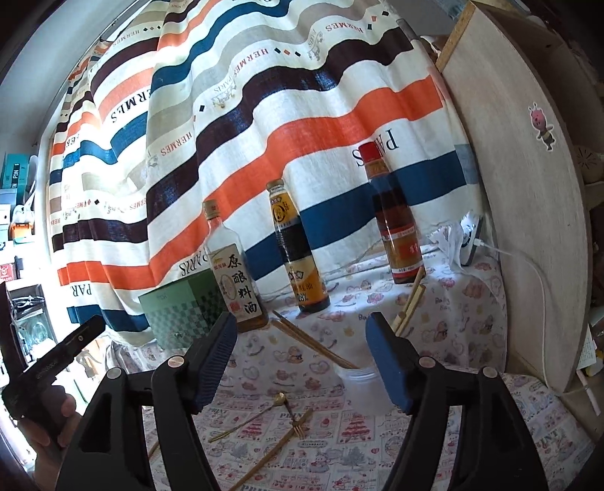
distance from the gold fork at pixel (299, 431) to the red-capped bottle at pixel (396, 227) (mm)?

369

I need to know which is nearer the camera, the gold spoon at pixel (249, 419) or the gold fork at pixel (299, 431).

gold fork

The dark sauce bottle at pixel (298, 257): less than 200 millimeters from camera? (yes/no)

No.

Quick one: depth of the red-capped bottle at pixel (396, 227) (mm)?

366

Looking at this photo, what's the depth of the spot at (116, 203) (mm)?

504

what depth is the spot at (171, 121) at
(Unit: mm)

413

Depth estimate for the spot at (162, 271), please. (Unit: mm)

492

